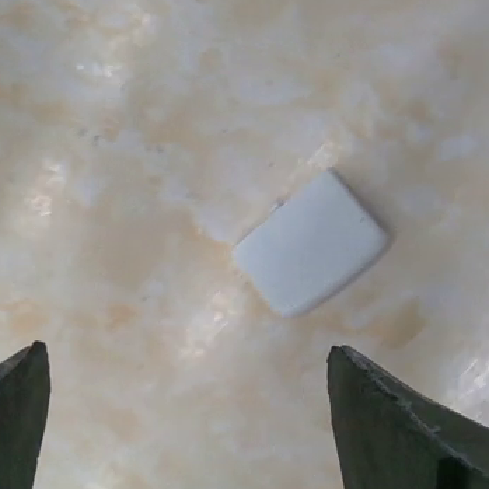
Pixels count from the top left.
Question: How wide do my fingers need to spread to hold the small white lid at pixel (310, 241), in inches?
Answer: 2.0

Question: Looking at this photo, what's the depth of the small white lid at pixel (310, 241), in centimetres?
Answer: 22.5

